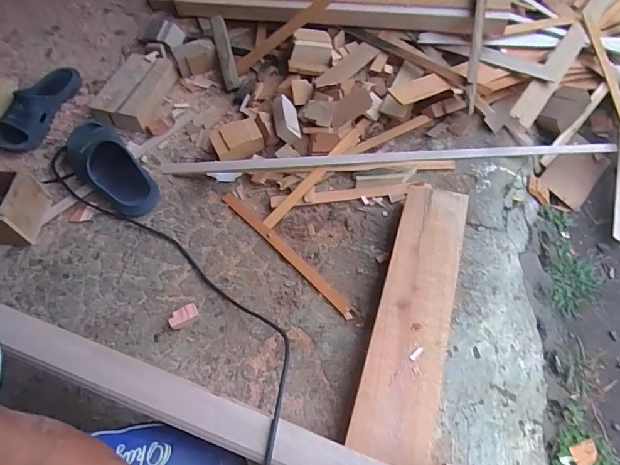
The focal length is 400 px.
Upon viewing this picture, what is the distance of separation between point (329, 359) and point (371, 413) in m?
0.129

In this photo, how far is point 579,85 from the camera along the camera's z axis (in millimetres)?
1100

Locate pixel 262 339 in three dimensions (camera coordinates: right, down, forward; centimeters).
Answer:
(-8.7, 19.6, 72.8)

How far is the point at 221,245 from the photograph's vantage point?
0.829m

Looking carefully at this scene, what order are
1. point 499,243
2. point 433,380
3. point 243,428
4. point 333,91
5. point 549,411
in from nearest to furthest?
point 243,428 → point 433,380 → point 549,411 → point 499,243 → point 333,91

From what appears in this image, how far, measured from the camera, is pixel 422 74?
0.954 m

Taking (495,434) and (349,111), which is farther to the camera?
(349,111)

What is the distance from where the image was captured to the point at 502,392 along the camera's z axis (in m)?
0.685

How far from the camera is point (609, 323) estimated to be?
0.841 meters

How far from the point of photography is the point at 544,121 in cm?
105.3

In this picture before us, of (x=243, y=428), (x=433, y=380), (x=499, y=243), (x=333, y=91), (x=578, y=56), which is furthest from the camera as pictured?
(x=578, y=56)

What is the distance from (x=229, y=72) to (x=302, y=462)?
934 mm

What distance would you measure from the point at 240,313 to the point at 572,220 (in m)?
0.824

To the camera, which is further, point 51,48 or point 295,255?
point 51,48

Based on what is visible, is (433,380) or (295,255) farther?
(295,255)

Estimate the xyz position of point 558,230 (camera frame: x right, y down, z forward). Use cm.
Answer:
(59.8, -0.5, 95.4)

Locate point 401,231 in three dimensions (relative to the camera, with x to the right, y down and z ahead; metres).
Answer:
(0.177, -0.001, 0.769)

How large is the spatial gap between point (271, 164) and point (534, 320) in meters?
0.633

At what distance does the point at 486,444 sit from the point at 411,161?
1.895 ft

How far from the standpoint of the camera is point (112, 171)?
849 mm

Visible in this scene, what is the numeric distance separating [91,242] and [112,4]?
773mm

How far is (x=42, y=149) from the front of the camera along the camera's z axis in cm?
94.3

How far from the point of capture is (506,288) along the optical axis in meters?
0.788
